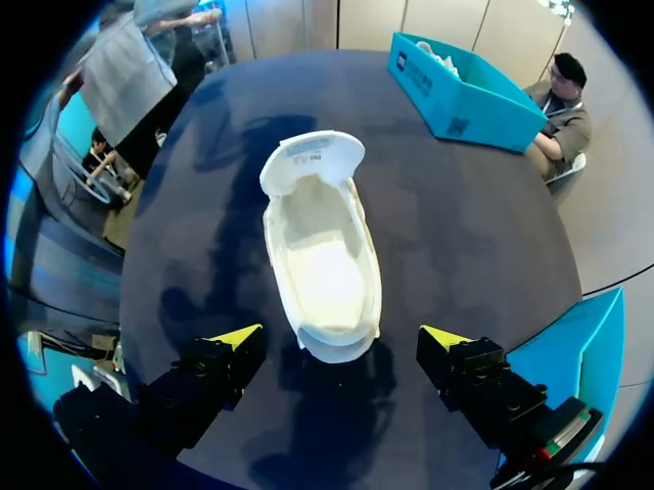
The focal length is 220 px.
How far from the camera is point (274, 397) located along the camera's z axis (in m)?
0.209

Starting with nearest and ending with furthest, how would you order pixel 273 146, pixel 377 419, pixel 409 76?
pixel 377 419 < pixel 273 146 < pixel 409 76

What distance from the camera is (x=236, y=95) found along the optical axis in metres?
0.416

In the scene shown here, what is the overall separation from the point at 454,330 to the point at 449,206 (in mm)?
186

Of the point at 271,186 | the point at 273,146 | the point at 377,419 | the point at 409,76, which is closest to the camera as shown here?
the point at 271,186

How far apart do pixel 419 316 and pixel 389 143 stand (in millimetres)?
292

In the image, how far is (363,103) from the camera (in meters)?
0.389

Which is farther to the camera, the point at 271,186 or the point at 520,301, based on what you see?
the point at 520,301

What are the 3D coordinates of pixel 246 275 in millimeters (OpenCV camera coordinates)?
(-123, 31, 260)

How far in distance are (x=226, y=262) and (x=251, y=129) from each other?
0.916 ft

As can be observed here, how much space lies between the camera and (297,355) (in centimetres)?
22.9

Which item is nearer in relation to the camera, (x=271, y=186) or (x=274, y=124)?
(x=271, y=186)

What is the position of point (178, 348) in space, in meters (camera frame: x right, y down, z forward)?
(-0.234, 0.140, 0.219)

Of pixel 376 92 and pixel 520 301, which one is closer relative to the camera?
pixel 520 301

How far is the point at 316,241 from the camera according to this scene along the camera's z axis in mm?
245

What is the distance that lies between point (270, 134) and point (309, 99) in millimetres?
141

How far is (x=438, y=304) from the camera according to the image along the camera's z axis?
0.253 m

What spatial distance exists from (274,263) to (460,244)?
256 mm

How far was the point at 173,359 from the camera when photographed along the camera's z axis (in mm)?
212

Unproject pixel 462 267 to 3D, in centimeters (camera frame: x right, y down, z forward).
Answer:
(17.1, 2.4, 27.1)

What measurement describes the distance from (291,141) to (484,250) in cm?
30.7

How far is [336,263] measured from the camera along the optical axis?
0.246 meters

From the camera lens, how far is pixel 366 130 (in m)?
0.355
